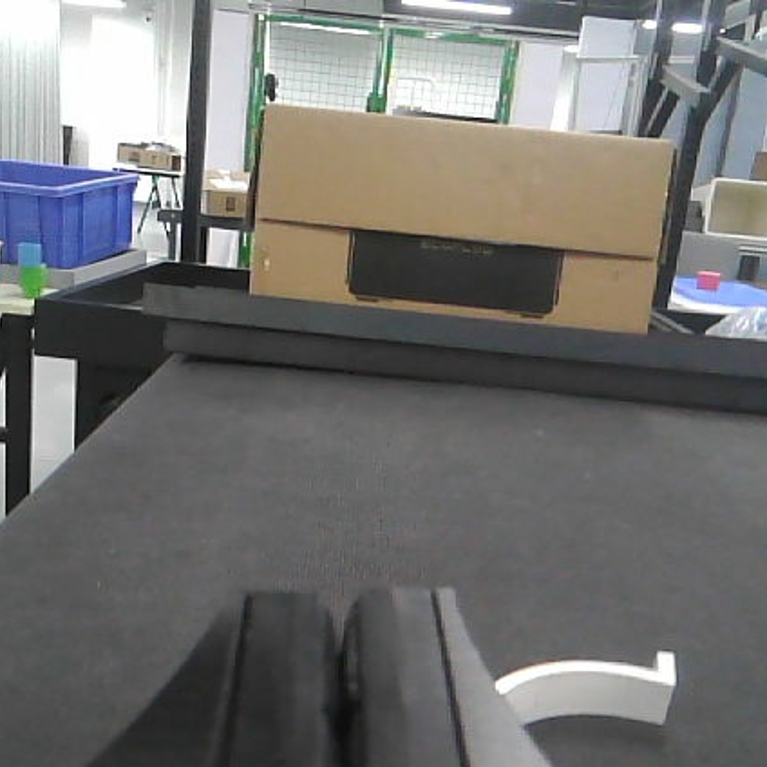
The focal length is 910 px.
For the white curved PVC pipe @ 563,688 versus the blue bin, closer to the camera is the white curved PVC pipe.
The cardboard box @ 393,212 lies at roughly 39.9 inches from the camera.
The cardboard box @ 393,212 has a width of 8.4 inches.
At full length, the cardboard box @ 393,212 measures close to 18.1 inches.
